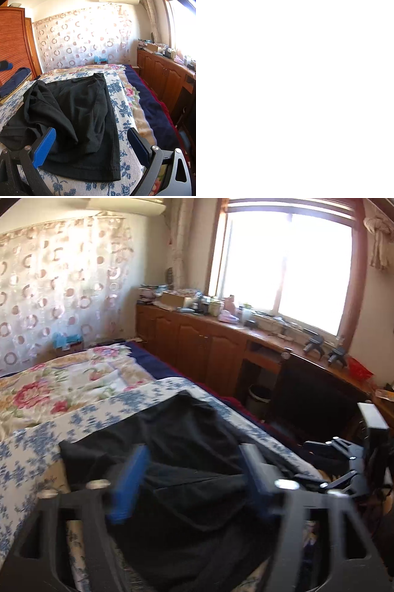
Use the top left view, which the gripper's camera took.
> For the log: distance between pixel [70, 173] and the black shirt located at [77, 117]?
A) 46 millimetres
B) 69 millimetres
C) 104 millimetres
C)
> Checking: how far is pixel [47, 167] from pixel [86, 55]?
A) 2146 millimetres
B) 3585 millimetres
A)
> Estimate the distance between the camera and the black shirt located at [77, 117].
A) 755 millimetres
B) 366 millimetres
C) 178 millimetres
C)
